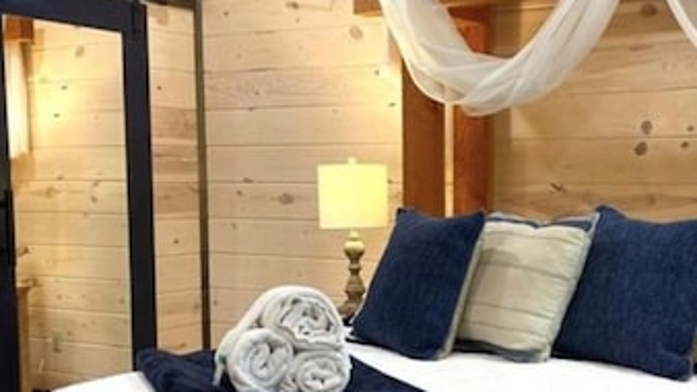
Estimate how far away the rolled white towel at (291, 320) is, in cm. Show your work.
Opposite edges: (247, 311), (346, 340)
Physical size ≈ 22.5 cm
Size in the image = √((346 - 247)² + (340 - 311)²) = 103 px
Focal length ≈ 1060 px
Distance from the camera = focal length × physical size / size in the image = 1060 × 22.5 / 103 = 231.6 cm
